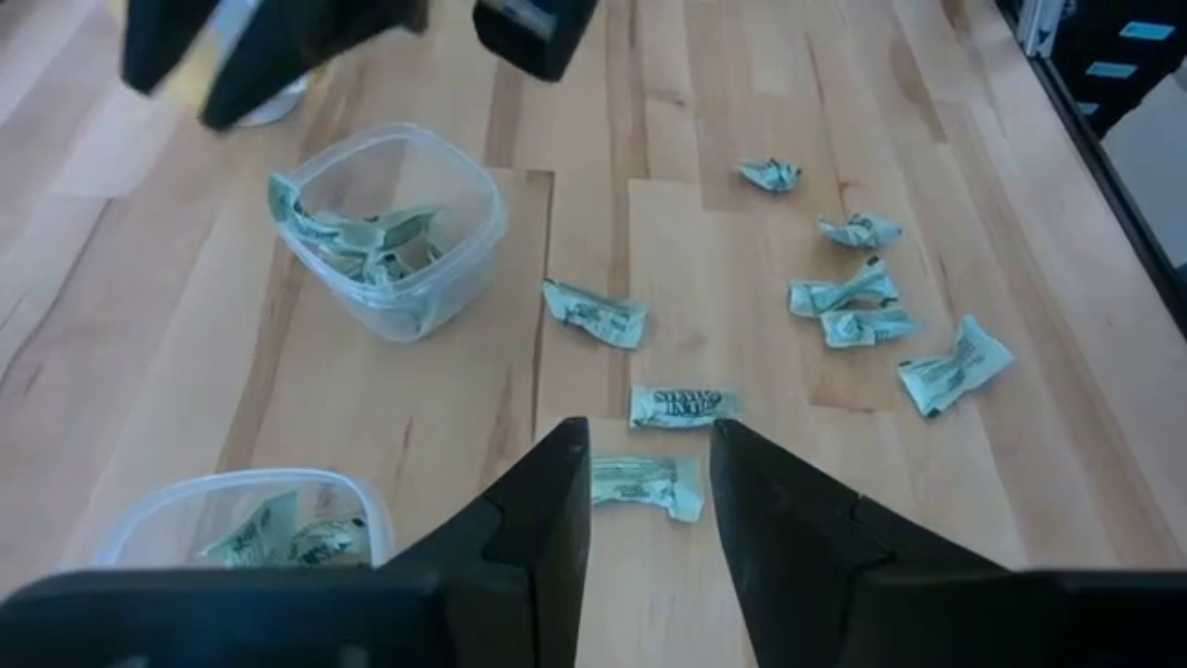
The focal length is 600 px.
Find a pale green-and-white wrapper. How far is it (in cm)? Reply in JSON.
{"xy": [612, 318], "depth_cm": 29.4}
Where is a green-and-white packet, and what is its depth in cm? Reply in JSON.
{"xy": [937, 377], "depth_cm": 29.7}
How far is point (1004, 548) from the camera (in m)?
0.265
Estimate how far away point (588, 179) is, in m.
0.352
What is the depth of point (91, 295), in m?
0.281
